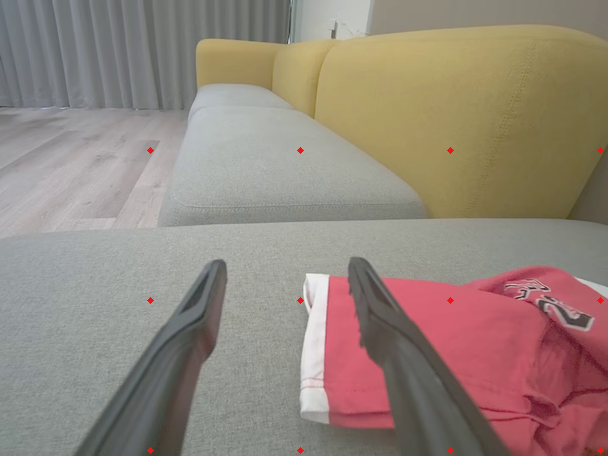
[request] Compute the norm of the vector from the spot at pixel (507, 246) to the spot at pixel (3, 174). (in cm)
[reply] 207.9 centimeters
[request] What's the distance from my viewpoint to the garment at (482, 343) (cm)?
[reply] 19.7 centimeters
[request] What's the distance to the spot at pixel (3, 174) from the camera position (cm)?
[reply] 143.1 centimeters
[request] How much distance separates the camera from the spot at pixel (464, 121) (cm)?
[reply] 65.4 centimeters
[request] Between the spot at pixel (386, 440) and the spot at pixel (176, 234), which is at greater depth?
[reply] The spot at pixel (176, 234)
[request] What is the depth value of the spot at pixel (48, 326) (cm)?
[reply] 23.1 centimeters
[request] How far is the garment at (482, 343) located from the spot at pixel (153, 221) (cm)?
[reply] 120.2 centimeters
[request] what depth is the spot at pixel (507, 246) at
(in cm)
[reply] 42.3 centimeters
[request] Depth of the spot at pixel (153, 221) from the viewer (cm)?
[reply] 117.0 centimeters
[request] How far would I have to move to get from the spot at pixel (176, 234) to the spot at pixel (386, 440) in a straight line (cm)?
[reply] 32.7 centimeters
